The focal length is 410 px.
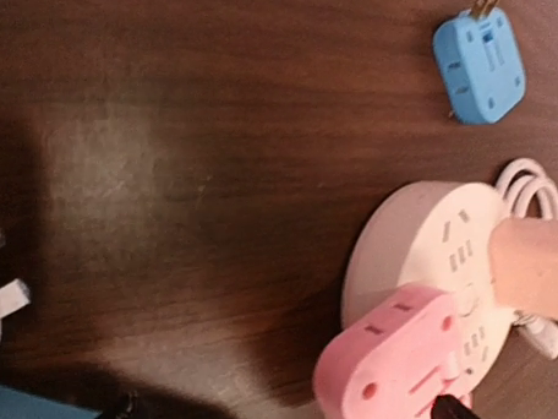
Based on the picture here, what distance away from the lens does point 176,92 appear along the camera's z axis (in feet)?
0.397

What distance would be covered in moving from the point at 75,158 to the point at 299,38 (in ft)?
0.292

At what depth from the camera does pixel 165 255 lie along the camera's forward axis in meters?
0.122

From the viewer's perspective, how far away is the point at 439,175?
18.9 centimetres

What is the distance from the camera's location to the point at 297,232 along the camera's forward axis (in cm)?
14.7

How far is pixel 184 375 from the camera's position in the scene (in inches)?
5.00

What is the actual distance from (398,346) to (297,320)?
45mm

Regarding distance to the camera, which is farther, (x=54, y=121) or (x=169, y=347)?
(x=169, y=347)

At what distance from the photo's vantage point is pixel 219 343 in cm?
13.3

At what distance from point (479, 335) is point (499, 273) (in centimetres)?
3.0

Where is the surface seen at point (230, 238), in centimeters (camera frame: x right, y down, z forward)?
(-1.6, 0.9, 13.3)

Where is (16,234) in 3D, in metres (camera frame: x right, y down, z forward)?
(-0.073, 0.007, 0.098)

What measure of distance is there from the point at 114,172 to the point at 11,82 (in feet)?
0.133

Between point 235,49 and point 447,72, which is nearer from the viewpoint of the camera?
point 235,49

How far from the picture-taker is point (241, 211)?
135 millimetres

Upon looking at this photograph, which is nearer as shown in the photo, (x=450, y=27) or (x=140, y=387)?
(x=140, y=387)

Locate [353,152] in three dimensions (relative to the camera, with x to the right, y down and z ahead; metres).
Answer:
(0.029, -0.022, 0.159)

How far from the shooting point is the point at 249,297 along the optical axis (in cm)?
13.8

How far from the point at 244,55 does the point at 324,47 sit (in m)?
0.036

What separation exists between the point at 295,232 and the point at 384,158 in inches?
2.09

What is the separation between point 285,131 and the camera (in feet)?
0.467

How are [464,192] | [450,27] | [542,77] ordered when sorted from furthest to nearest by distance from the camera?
1. [542,77]
2. [450,27]
3. [464,192]

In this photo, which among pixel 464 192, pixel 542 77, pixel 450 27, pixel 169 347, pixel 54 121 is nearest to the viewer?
pixel 54 121
